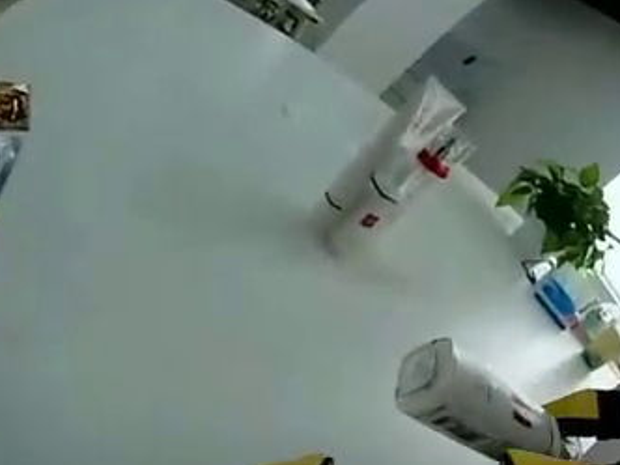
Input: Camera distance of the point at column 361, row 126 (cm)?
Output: Approx. 81.4 centimeters
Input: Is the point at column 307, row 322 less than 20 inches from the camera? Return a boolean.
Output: True
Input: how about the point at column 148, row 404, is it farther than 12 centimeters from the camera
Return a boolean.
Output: True
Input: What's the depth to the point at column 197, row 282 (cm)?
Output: Approx. 24.9 centimeters
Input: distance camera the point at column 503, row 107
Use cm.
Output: Approx. 275.3 centimeters
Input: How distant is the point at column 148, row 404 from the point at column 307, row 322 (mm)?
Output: Approx. 145 millimeters
